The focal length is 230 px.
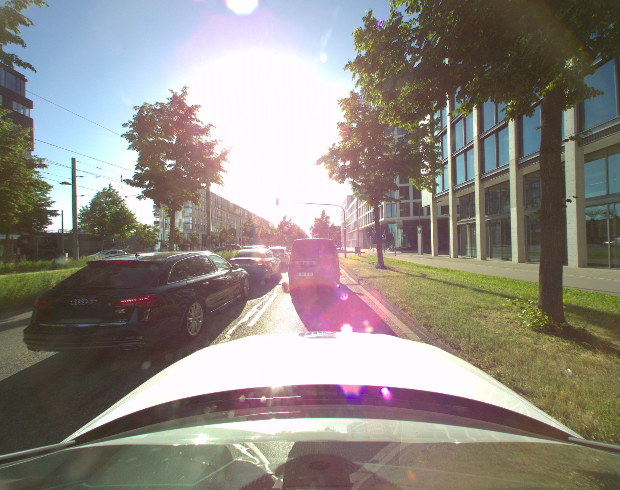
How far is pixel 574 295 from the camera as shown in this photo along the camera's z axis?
20.6 ft

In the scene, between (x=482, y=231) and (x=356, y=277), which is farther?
(x=482, y=231)

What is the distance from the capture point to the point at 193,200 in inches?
615

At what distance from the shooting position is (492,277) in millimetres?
10274

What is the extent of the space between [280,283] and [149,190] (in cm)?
960

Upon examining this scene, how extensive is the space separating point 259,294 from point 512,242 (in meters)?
19.0

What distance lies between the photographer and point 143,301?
3.08 m

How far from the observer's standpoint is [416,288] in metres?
7.10

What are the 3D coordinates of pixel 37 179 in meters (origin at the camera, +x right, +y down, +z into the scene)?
(-18.35, -4.17, 15.37)

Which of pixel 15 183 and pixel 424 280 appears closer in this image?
pixel 424 280

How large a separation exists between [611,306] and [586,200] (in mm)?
13642

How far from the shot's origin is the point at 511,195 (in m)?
17.1

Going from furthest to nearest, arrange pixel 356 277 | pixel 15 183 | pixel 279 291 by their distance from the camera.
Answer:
pixel 15 183 > pixel 356 277 > pixel 279 291

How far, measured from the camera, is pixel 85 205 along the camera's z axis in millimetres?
33131

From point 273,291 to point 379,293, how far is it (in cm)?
338

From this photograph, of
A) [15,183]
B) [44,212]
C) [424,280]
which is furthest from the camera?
[44,212]

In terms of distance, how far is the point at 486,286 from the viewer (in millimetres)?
7387

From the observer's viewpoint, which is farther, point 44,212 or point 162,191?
point 44,212

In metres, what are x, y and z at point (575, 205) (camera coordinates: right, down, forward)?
(14.56, -2.11, 12.95)

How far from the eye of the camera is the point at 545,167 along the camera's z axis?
3756mm

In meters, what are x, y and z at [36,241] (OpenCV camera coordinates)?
(-32.40, -0.22, 27.08)

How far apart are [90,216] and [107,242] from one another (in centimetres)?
527

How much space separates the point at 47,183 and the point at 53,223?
58.3 feet
